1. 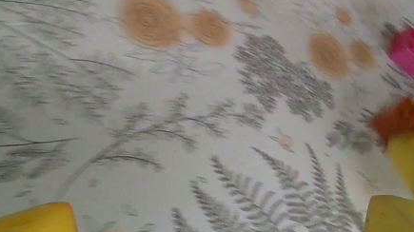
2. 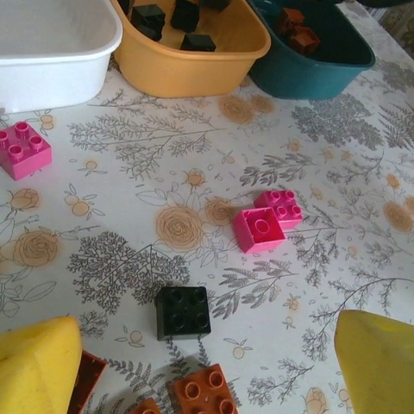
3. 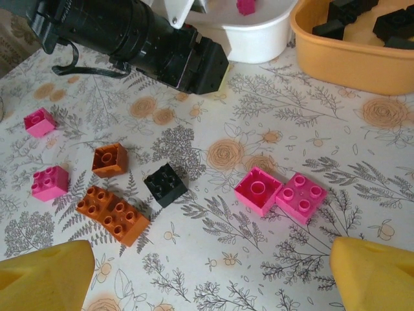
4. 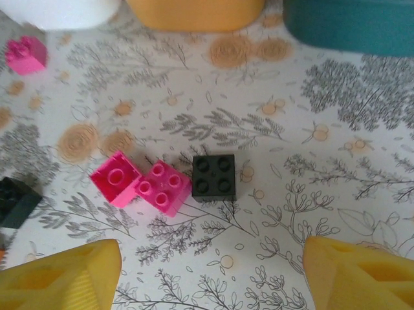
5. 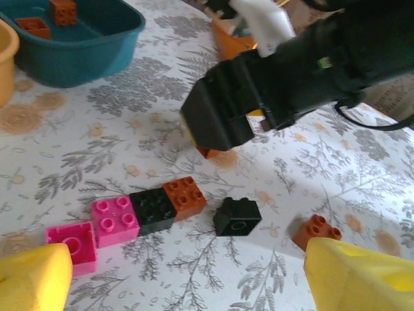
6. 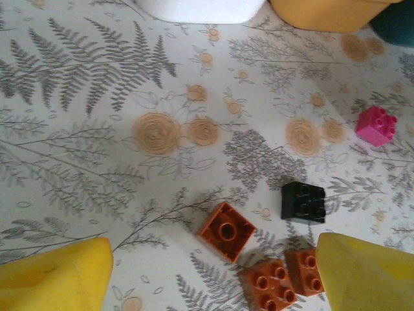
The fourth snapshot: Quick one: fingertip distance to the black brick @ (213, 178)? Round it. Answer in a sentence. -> The gap from the gripper tips to the black brick @ (213, 178) is around 0.09 meters.
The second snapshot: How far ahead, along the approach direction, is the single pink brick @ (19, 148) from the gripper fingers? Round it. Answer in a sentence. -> Measured along the approach axis, the fingertips are short of the single pink brick @ (19, 148) by 0.16 meters.
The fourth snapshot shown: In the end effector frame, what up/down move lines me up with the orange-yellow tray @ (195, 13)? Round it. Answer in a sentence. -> In the end effector's frame, the orange-yellow tray @ (195, 13)'s up/down displacement from the approach line is 0.09 meters up.
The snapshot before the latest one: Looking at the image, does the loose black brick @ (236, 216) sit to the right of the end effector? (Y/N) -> Y
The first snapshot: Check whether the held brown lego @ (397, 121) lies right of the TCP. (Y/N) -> Y
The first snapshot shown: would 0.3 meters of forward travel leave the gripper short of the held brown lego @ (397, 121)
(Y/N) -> N
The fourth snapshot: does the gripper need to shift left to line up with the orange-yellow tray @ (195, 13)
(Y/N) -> Y
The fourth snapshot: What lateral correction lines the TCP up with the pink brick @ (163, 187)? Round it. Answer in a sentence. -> Seen from the wrist camera, the pink brick @ (163, 187) is offset from the fingertips by 0.03 meters to the left.
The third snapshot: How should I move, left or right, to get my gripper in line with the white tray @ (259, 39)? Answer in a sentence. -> The lateral correction needed for the white tray @ (259, 39) is to the right.
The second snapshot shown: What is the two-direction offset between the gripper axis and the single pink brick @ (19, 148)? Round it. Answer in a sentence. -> Centering the claw on the single pink brick @ (19, 148) means moving it 0.13 meters to the left and 0.01 meters up.
